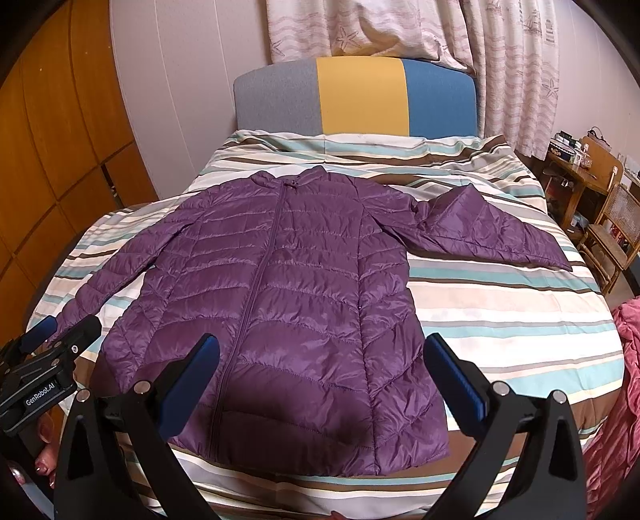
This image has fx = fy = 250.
### I'd like the distance from the camera to the surface at [399, 299]. Round it. Reply in plain English.
The depth is 31 centimetres.

### If you measured from the camera, how much farther would the surface at [514, 250] be than the surface at [231, 335]? Round it. Reply in plain English.
Roughly 7 centimetres.

### what is the distance from camera to the surface at [129, 150] minus the distance to the surface at [269, 88]
Round it. Reply in plain English.
It's 33 centimetres farther away.

### The surface at [514, 250] to the surface at [407, 408], how far? Round it. Reply in plain English.
Just about 35 centimetres.

### quick q: the surface at [399, 285] under 16 centimetres from the cam? Reply YES or NO.
NO

### The surface at [407, 408] closer than 10 centimetres to the lens? Reply YES or NO.
NO

